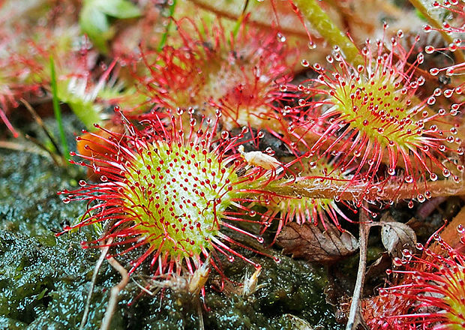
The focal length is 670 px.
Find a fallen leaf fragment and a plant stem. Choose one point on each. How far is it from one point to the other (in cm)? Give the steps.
Fallen leaf fragment: pixel (316, 242), depth ~ 6.5 cm
Plant stem: pixel (58, 109), depth ~ 7.6 cm
Gap in the image plane ~ 3.1 cm
Depth gap = 7.6 - 6.5 = 1.1 cm
Straight-line distance = sqrt(gap in the image plane**2 + depth gap**2) = sqrt(3.1**2 + 1.1**2) = 3.3 cm
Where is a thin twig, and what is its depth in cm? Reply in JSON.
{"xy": [41, 124], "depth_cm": 7.5}
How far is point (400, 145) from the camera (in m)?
0.06
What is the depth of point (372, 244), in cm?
6.7
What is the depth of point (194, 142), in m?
0.06
